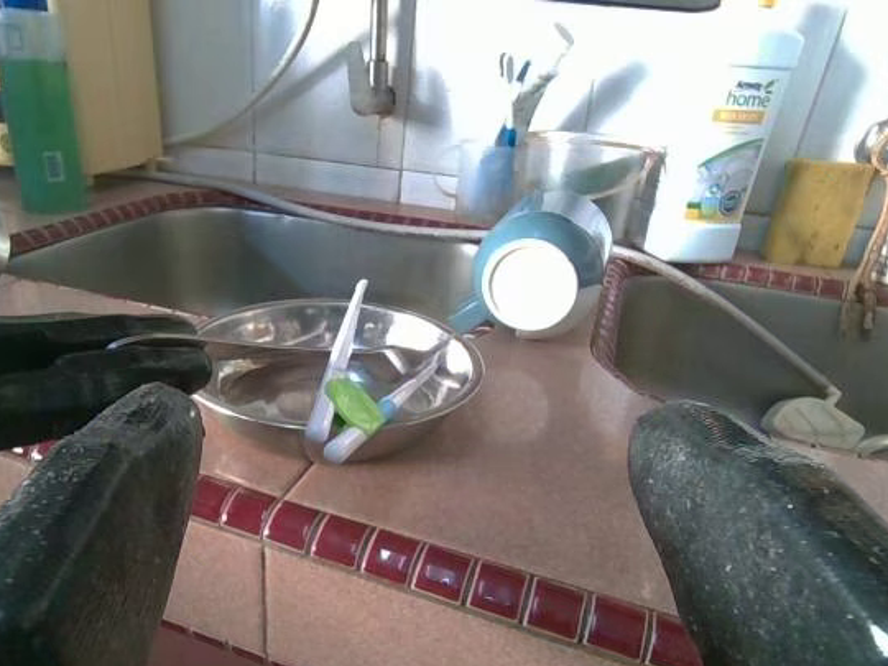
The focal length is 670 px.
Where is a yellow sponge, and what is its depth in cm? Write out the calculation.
Position in the image: (821, 196)
Opposite edges: (803, 265), (832, 162)
Span in pixels = √((832 - 803)² + (265 - 162)²) = 107 px
Real span ≈ 8.9 cm
Depth = focal length · real span / span in pixels = 670 · 8.9 / 107 = 55.7 cm
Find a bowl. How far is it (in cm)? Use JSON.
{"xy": [262, 393], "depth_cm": 33.1}
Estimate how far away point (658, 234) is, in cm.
58.9
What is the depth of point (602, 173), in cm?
57.1
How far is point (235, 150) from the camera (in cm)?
80.3
